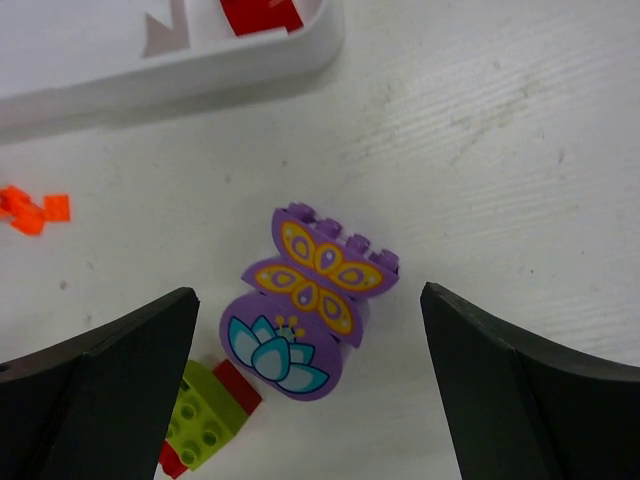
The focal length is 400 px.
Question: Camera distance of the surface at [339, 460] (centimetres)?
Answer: 21.8 centimetres.

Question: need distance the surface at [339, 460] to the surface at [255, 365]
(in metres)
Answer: 0.081 metres.

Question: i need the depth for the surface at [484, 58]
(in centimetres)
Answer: 18.6 centimetres.

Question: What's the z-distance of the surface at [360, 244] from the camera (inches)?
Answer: 7.3 inches.

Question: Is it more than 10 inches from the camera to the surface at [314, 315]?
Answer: Nope.

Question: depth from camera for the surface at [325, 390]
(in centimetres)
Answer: 18.3 centimetres.

